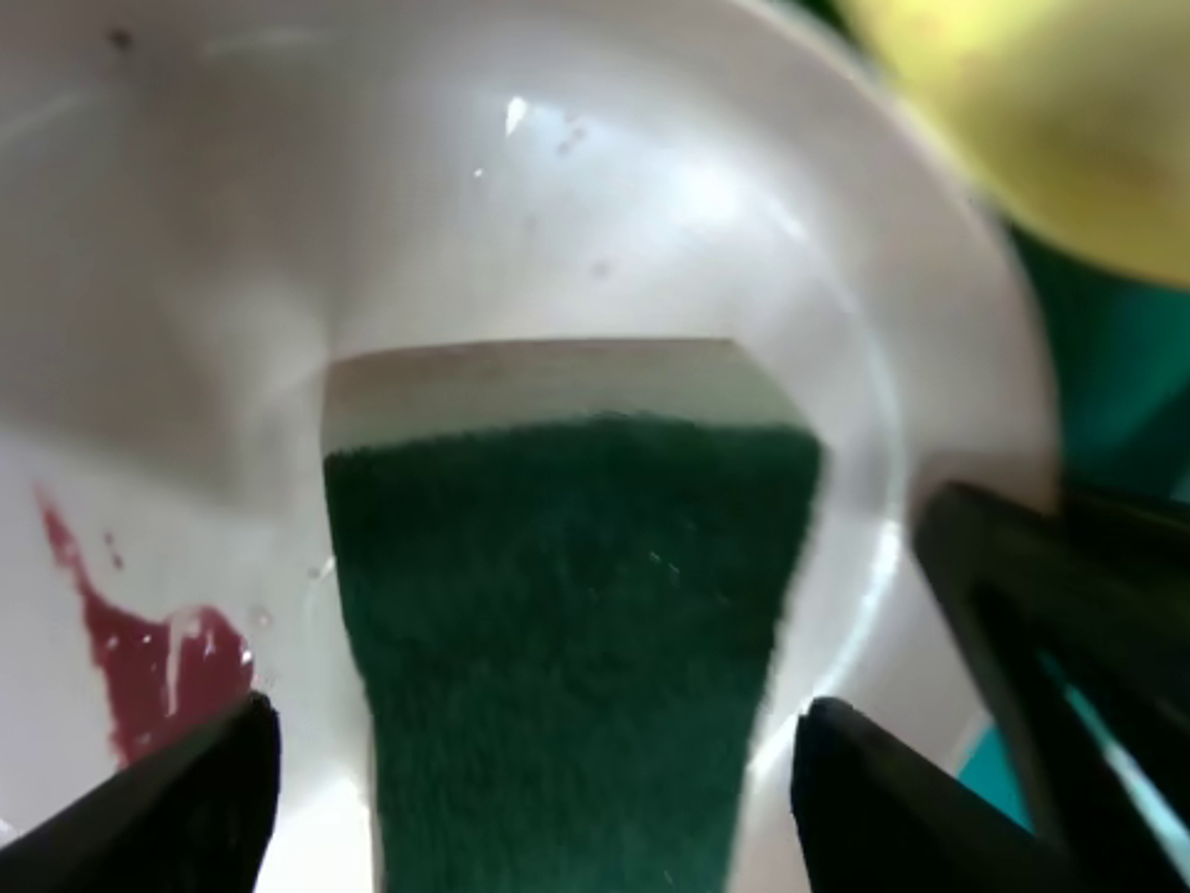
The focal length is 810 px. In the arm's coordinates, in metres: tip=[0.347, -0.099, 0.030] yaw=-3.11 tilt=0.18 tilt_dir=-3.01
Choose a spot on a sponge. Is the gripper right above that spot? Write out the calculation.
Sponge: pixel (573, 596)
Spot straight below the gripper: (527, 722)
Offset right in the picture ≈ 0.006 m
Offset up in the picture ≈ 0.017 m
Picture right, in the arm's axes = (cos(yaw), sin(yaw)) = (cos(-3.11), sin(-3.11)) = (-1.000, -0.032)
Picture up, in the arm's axes = (-sin(yaw), cos(yaw)) = (0.032, -1.000)
Move = offset right × picture right + offset up × picture up = 0.006 × (-1.000, -0.032) + 0.017 × (0.032, -1.000) = (-0.005, -0.017) m
Goal = tip + move = (0.347, -0.099) + (-0.005, -0.017) = (0.342, -0.116) m
Distance to move = √((-0.005)² + (-0.017)²) = 0.018 m
Lined up (within 0.02 m)? 0.018 < 0.02, so yes
